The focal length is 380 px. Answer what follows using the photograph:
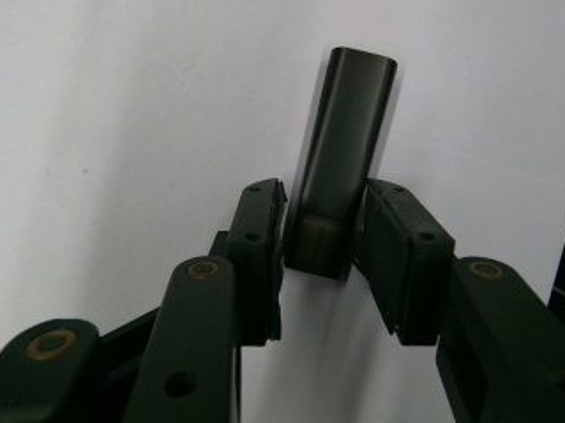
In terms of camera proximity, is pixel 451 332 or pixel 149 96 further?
pixel 149 96

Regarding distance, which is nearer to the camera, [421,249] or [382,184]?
[421,249]

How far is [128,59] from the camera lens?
4.39 inches

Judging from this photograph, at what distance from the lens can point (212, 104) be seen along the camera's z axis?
0.365ft

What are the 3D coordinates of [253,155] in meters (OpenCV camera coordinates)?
(-0.008, -0.016, 0.111)

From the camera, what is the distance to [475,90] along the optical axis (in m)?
0.109

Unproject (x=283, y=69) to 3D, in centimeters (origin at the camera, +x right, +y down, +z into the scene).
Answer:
(0.0, -4.1, 11.0)

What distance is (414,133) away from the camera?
110 mm

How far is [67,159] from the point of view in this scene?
0.370 feet

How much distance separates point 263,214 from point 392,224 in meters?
0.027

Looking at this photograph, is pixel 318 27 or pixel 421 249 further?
pixel 318 27

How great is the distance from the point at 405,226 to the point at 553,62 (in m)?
0.079

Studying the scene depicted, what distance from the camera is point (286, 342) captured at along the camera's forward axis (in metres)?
0.113

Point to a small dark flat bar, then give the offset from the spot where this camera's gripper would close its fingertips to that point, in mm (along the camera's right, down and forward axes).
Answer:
[338, 159], offset (0, -15, -16)

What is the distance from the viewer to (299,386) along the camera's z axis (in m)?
0.113

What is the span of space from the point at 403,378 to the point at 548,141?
8.2cm

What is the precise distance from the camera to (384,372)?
112 mm
